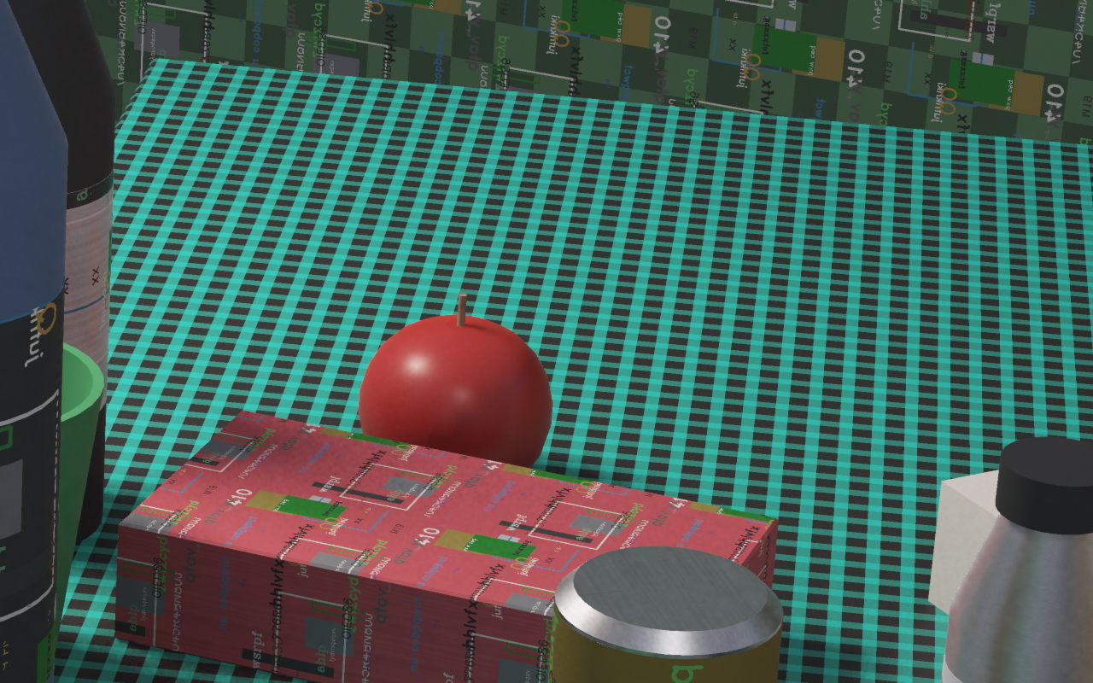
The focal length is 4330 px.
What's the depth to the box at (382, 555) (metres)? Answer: 1.23 metres.
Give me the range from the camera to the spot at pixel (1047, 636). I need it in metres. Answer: 1.06 metres.
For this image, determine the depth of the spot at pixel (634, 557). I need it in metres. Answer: 1.01 metres.
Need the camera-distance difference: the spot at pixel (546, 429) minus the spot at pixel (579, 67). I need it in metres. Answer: -2.19 metres.
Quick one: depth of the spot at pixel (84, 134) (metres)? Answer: 1.26 metres.
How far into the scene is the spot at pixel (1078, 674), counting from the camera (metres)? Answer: 1.07 metres.
